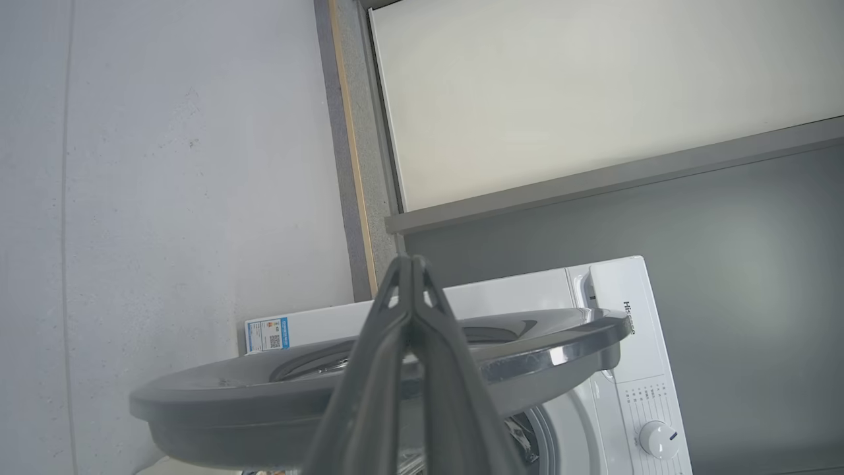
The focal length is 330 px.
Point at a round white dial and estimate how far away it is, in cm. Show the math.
Position in the image: (657, 436)
Opposite edges: (642, 429), (677, 451)
Apparent size = √((677 - 642)² + (451 - 429)²) = 41 px
True size ≈ 5.7 cm
Depth = focal length · true size / apparent size = 330 · 5.7 / 41 = 45.9 cm
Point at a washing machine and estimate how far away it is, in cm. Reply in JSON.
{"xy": [616, 437], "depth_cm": 50.0}
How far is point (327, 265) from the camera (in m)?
1.210
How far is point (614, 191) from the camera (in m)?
1.350
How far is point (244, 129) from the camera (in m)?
0.942
